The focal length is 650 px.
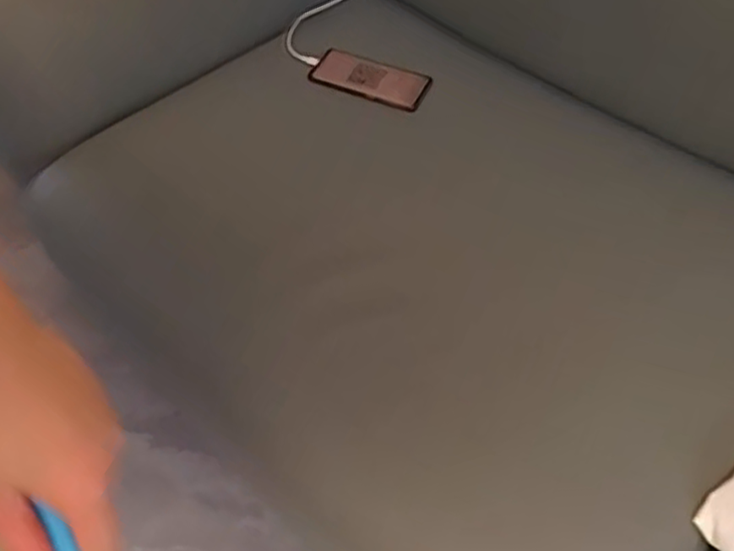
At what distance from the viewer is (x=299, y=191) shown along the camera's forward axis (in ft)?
2.88

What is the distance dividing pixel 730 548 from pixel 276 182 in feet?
2.09

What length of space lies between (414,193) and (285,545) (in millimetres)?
535

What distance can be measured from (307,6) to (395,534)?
2.390ft

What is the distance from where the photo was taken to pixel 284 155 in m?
0.89

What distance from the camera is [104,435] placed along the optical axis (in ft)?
0.98

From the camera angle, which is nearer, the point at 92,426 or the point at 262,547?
the point at 92,426

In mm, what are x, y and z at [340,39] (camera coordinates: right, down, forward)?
(-39, -344, 951)

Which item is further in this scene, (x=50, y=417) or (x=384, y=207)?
(x=384, y=207)

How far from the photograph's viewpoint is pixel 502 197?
0.73 m

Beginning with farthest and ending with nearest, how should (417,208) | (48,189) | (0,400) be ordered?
(48,189)
(417,208)
(0,400)

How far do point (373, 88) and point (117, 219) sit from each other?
0.41 metres

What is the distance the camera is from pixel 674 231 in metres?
0.74

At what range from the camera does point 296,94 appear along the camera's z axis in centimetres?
88.5

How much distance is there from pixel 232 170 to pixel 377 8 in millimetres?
326

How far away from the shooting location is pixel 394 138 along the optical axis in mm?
849

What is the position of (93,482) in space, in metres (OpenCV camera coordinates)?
(-0.124, 0.093, 0.289)

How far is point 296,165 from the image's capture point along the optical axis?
0.88m

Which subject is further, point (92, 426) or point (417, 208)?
point (417, 208)

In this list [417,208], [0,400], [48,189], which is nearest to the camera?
[0,400]

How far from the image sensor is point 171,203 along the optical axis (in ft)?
3.07

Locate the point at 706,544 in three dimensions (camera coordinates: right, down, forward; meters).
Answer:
(0.279, 0.221, 0.559)

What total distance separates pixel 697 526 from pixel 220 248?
648 millimetres
